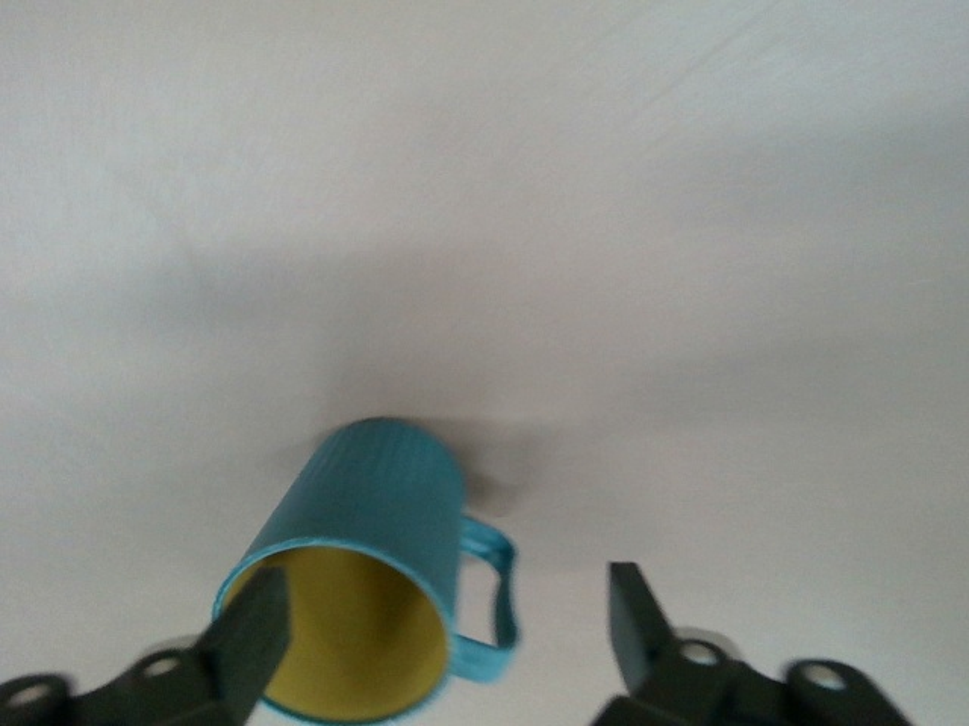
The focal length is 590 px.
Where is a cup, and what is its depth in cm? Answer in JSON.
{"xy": [368, 533], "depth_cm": 18.4}
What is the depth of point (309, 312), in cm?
25.5
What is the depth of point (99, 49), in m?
0.22
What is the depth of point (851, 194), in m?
0.23
